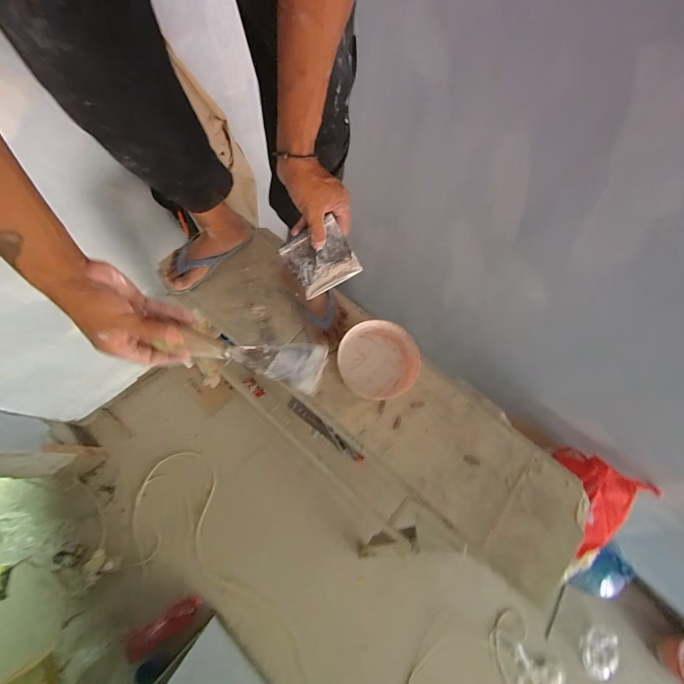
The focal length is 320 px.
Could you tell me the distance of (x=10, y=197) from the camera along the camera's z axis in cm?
26.6

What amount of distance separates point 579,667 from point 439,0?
2475 mm

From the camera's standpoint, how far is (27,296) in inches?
39.29

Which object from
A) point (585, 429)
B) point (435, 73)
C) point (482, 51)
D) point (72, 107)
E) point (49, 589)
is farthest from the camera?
point (49, 589)

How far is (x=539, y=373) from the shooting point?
4.062ft

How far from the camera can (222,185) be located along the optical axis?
0.656 meters

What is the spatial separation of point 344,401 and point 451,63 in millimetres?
780

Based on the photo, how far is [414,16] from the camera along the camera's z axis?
2.309 feet

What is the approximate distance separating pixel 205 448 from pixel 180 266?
1239 mm

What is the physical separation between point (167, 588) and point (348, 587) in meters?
0.848

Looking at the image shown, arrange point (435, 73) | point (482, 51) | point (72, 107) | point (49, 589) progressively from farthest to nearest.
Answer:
point (49, 589) → point (435, 73) → point (482, 51) → point (72, 107)

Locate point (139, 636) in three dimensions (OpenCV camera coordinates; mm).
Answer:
(-872, 1272, 1395)

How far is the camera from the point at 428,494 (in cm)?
67.8

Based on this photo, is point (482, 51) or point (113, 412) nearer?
point (482, 51)

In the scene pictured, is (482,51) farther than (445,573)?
No

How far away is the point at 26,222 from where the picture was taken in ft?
0.913

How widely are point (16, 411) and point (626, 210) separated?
81.12 inches

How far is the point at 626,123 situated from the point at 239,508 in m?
1.965

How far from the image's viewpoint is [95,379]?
1.549 m

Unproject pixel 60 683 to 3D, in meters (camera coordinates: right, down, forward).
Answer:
(-1.191, 1.443, 1.368)

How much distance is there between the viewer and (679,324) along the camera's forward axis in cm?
66.0

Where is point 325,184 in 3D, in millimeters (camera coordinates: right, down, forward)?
(-20, -199, 409)

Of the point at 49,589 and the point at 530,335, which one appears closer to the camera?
the point at 530,335
